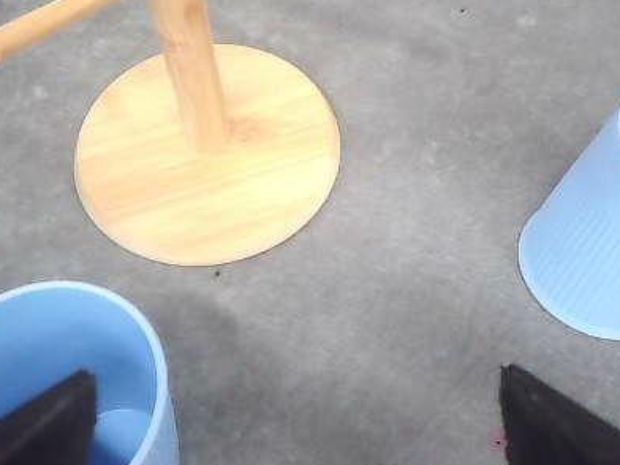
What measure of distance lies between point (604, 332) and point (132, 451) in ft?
0.75

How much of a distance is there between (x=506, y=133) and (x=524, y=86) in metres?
0.04

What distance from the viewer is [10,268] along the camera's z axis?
375mm

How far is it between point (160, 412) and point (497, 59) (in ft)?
1.03

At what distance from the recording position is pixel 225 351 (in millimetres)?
350

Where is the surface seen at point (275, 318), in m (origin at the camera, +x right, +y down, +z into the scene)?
(-0.017, 0.043, 0.359)

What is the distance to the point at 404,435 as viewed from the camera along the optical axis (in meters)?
0.33

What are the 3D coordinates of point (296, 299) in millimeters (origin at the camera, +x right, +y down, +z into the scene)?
(-7, 34, 363)

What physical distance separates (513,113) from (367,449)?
21.5 cm

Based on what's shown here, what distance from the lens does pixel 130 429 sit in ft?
1.08

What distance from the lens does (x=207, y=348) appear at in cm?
35.1

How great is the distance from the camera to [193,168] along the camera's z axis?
38.9 cm

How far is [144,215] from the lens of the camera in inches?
14.83

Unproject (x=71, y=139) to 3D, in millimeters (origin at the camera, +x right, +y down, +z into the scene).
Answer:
(-140, -54, 417)

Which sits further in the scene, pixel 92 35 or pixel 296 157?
pixel 92 35

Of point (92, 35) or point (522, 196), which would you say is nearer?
point (522, 196)

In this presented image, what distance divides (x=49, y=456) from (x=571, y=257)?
0.898 ft

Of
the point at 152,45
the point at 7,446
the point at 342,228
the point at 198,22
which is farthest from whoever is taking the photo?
the point at 152,45

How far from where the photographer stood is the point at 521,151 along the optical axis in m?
0.41

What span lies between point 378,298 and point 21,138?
0.754 feet

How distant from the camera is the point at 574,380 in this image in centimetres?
34.1

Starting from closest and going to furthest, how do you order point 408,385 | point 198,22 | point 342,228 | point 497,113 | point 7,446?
point 7,446, point 198,22, point 408,385, point 342,228, point 497,113

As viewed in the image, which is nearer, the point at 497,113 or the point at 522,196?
the point at 522,196
